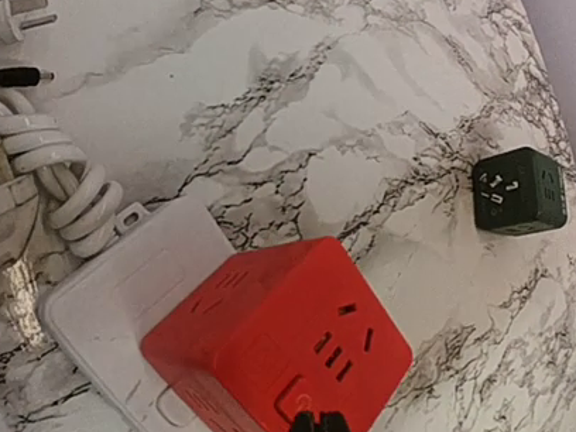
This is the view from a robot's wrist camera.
Operator: Point (x=220, y=185) further away than point (x=86, y=230)?
A. Yes
B. No
Robot: A
Operator: At what distance from the camera does point (x=356, y=72) appear?
A. 17.8 inches
B. 11.8 inches
Robot: B
Operator: Camera distance of point (x=356, y=325)?
A. 5.8 inches
B. 9.7 inches
Robot: A
Operator: Point (x=157, y=106) from point (x=86, y=230), distance?
A. 4.4 inches
B. 6.5 inches
C. 3.0 inches
D. 9.4 inches
Robot: C
Operator: Find the depth of point (x=211, y=92).
A. 9.3 inches
B. 17.6 inches
C. 63.5 inches
D. 33.4 inches
Robot: A
Operator: Which of these is closer to the viewer: point (x=555, y=33) or point (x=157, y=106)?
A. point (x=157, y=106)
B. point (x=555, y=33)
Robot: A
Operator: What distance is there between point (x=356, y=325) and point (x=555, y=33)?
A. 21.6 inches
B. 13.6 inches
Robot: A
Operator: Length of the straight line joining point (x=211, y=92) and point (x=356, y=72)?
A. 1.0 inches
B. 2.1 inches
C. 9.1 inches
D. 4.3 inches
Robot: D
